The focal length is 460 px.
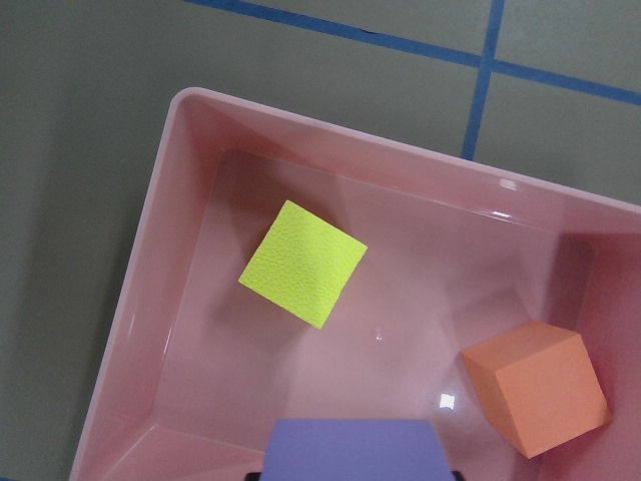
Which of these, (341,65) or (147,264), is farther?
(341,65)

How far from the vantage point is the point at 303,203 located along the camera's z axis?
1.186 ft

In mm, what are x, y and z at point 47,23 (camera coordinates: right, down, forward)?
(-212, -171, 360)

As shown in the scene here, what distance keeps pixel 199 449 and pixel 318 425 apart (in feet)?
0.731

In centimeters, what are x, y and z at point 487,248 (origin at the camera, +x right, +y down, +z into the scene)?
(13.1, 0.4, 36.4)

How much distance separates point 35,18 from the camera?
1.180ft

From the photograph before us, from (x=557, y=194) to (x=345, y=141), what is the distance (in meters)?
0.129

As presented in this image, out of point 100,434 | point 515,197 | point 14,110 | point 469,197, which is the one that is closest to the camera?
point 100,434

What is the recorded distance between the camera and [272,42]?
1.194ft

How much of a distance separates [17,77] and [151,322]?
22.4 cm

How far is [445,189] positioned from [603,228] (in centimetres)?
11.2

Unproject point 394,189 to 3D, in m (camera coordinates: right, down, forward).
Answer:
(0.057, -0.041, 0.362)

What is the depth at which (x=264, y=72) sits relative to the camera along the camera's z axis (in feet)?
1.193

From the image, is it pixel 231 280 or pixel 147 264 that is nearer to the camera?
pixel 147 264

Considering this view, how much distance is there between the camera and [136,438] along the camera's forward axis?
331 mm

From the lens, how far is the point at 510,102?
368mm

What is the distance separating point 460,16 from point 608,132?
0.492 ft

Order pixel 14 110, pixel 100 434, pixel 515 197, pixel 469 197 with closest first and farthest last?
pixel 100 434 < pixel 515 197 < pixel 469 197 < pixel 14 110

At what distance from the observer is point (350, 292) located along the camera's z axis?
362mm

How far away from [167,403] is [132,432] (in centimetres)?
3.5

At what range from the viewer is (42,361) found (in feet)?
1.175

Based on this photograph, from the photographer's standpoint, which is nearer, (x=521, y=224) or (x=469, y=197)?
(x=469, y=197)

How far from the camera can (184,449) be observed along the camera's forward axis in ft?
1.111
